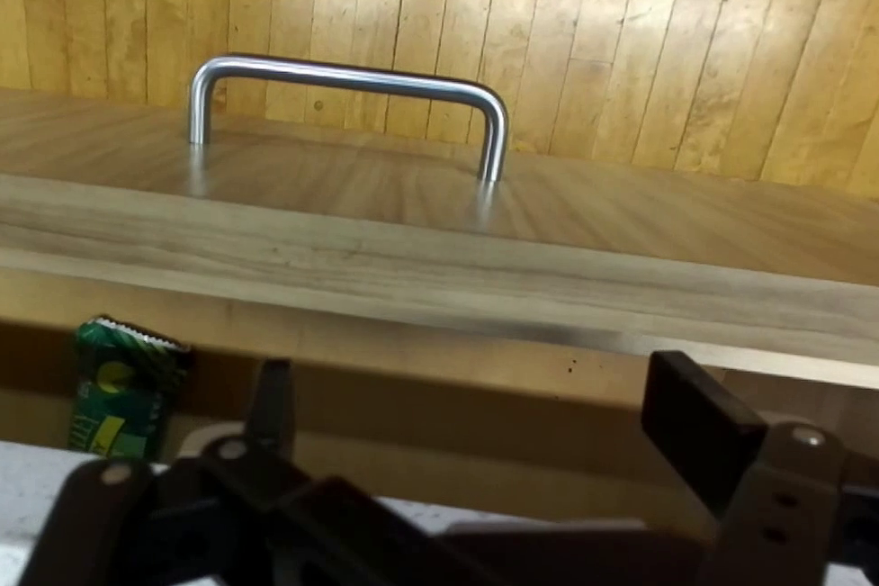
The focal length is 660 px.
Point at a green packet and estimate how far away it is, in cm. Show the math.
Position in the image: (121, 392)
Endpoints: (77, 380), (173, 400)
Size in the image = √((173 - 77)² + (400 - 380)²) = 98 px
Actual size ≈ 4.1 cm
Distance from the camera = focal length × actual size / size in the image = 660 × 4.1 / 98 = 27.6 cm
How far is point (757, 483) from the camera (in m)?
0.098
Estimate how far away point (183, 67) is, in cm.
89.7
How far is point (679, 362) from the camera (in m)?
0.150
